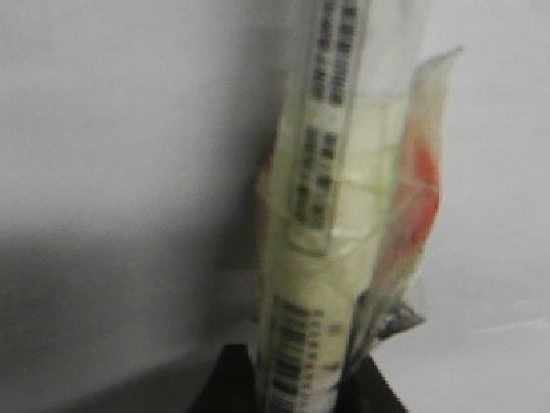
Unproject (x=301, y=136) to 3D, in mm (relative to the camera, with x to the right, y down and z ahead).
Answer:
(3, -8, 77)

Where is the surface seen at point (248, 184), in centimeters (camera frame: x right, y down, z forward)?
(-0.5, -0.4, 11.4)

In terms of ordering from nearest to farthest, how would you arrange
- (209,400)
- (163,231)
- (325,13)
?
(325,13)
(209,400)
(163,231)

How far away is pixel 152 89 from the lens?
4.10 inches

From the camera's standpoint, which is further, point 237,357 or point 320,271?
point 237,357

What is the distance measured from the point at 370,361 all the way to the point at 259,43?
5.4 centimetres

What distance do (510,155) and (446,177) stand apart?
0.039ft

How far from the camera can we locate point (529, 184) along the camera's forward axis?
0.120 metres

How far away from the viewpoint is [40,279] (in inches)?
4.70

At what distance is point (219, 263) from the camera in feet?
0.399

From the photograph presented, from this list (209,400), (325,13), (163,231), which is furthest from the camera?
(163,231)

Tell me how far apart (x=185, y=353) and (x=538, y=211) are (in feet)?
0.241

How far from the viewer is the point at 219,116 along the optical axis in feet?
0.353

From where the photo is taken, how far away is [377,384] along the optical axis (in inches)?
3.88

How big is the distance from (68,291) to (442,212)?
7.0 centimetres

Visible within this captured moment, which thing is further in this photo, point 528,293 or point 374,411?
point 528,293

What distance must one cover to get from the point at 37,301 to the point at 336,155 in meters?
0.072

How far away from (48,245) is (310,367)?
5.3 cm

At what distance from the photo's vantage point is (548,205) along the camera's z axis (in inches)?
4.82

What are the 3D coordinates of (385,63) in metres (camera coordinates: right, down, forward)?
(0.012, -0.016, 0.072)

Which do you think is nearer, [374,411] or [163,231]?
[374,411]

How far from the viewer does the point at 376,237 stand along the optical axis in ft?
0.274

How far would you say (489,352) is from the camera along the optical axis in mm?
140
